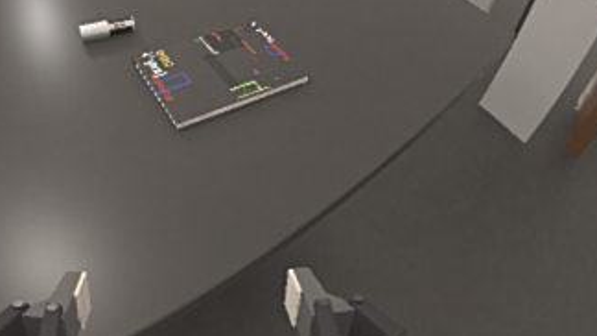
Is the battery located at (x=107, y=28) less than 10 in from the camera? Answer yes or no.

no

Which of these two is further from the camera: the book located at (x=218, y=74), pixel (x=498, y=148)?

pixel (x=498, y=148)

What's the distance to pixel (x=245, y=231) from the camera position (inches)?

14 in

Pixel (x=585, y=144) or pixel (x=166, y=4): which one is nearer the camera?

pixel (x=166, y=4)

